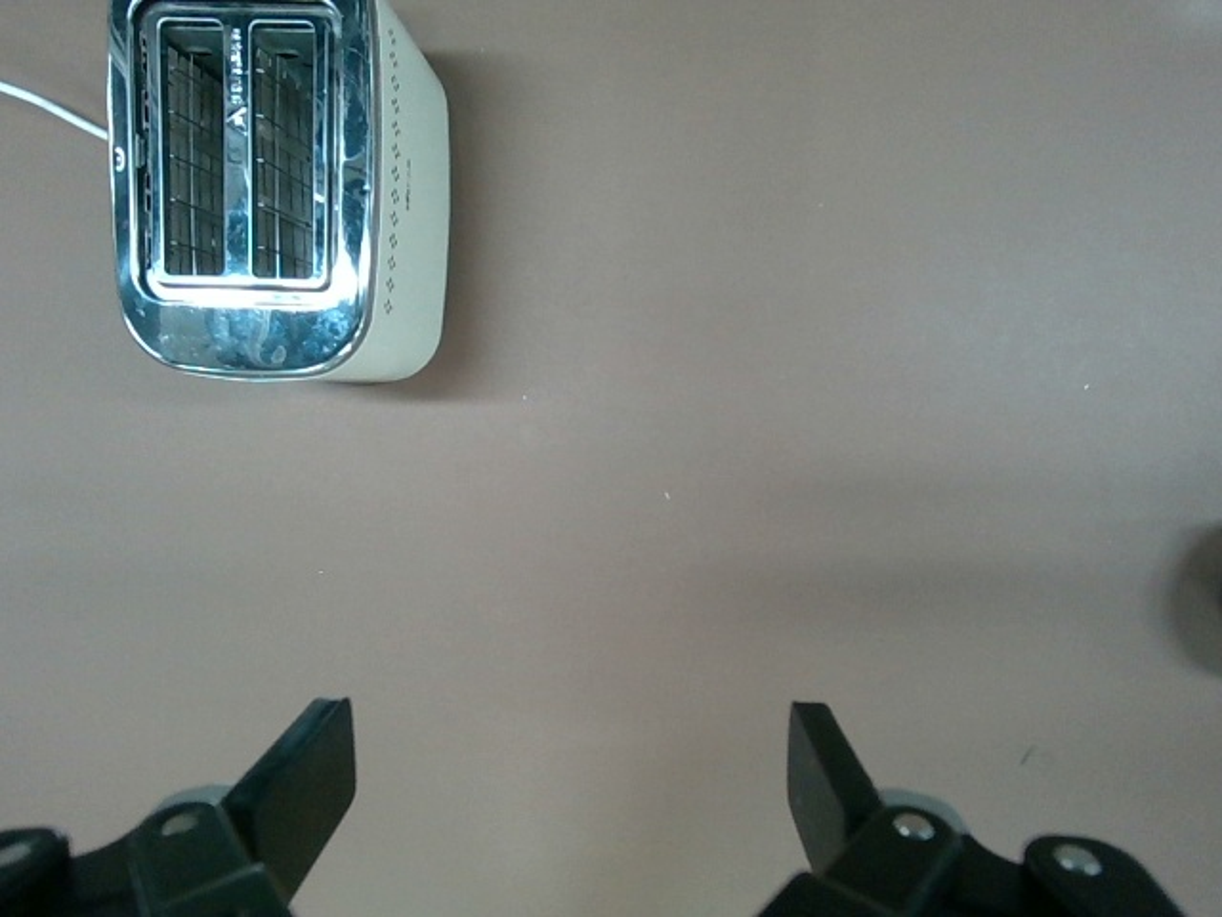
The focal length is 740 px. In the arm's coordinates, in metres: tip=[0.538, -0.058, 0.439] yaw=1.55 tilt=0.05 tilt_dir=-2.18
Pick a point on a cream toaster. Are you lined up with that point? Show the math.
Cream toaster: pixel (268, 182)
Spot straight below the gripper: (626, 510)
Offset right in the image ≈ -0.206 m
Offset up in the image ≈ 0.219 m
Image right, in the arm's axes = (cos(yaw), sin(yaw)) = (cos(1.55), sin(1.55)) = (0.021, 1.000)
Image up, in the arm's axes = (-sin(yaw), cos(yaw)) = (-1.000, 0.021)
Move = offset right × image right + offset up × image up = -0.206 × (0.021, 1.000) + 0.219 × (-1.000, 0.021) = (-0.223, -0.201) m
New position = tip + move = (0.538, -0.058) + (-0.223, -0.201) = (0.315, -0.259) m
Distance to move = √((-0.223)² + (-0.201)²) = 0.300 m
Lined up (within 0.02 m)? 0.300 ≥ 0.02, so no
